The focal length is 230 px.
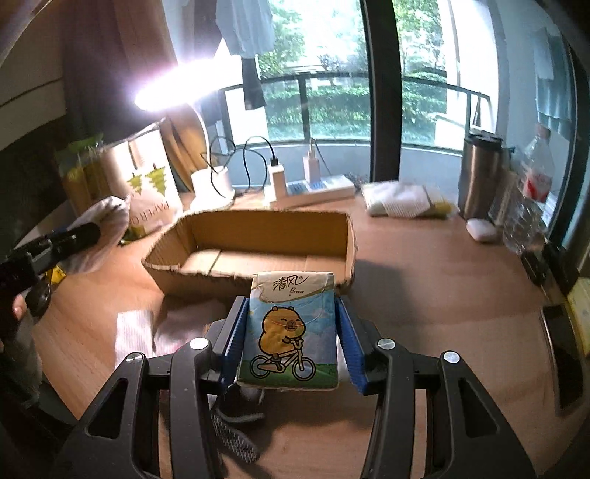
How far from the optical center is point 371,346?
0.252ft

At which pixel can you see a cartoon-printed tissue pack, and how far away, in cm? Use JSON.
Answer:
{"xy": [291, 331], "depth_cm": 10.2}

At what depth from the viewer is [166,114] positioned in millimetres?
428

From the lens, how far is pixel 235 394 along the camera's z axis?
0.159 m

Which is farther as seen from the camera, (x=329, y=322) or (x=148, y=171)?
(x=148, y=171)

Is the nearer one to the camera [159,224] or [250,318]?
[250,318]

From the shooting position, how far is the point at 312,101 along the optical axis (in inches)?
20.63

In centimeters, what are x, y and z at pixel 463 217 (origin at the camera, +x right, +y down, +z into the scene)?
(34.3, -4.6, 35.6)

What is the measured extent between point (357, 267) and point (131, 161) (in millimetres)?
462

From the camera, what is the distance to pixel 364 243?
1.128ft

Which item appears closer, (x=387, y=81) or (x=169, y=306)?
(x=169, y=306)

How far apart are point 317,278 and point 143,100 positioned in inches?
16.30

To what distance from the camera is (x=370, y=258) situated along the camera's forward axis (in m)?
0.313

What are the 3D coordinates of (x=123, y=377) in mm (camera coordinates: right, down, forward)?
(-58, 47, 51)

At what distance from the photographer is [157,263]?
28.1 cm

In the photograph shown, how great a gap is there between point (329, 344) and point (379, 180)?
53.4 cm

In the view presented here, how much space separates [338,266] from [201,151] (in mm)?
427

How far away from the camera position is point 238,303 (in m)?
0.111
